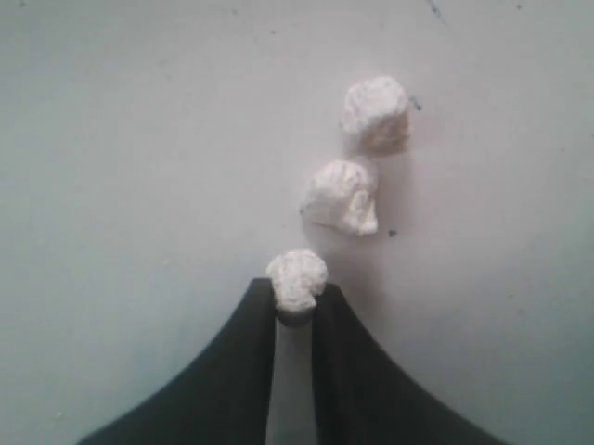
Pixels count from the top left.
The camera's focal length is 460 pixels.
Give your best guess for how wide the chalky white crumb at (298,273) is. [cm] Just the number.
1.4
